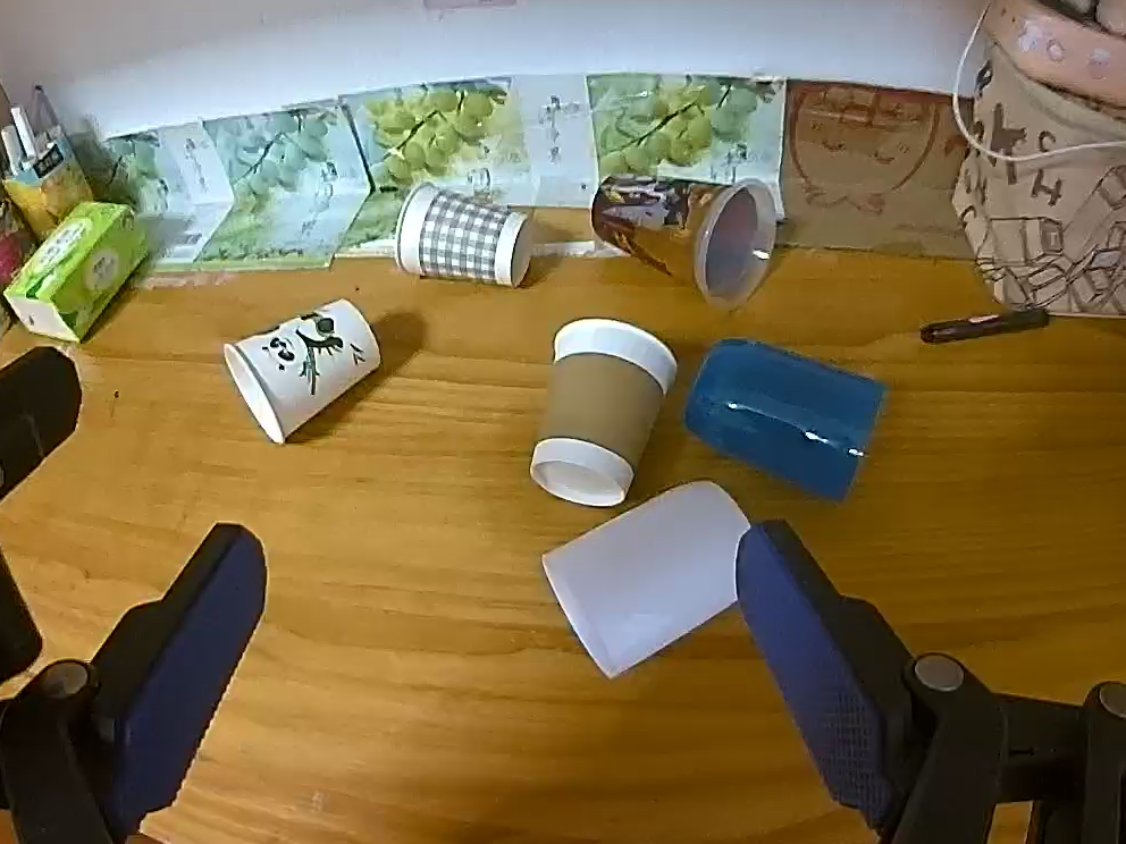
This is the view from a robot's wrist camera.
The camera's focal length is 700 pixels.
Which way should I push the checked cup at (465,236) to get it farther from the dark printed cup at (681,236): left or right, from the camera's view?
left

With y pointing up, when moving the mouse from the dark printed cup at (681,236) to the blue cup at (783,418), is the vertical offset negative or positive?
negative

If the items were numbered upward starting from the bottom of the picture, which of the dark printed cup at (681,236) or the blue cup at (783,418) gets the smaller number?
the blue cup

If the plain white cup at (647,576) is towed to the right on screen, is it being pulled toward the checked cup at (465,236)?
no

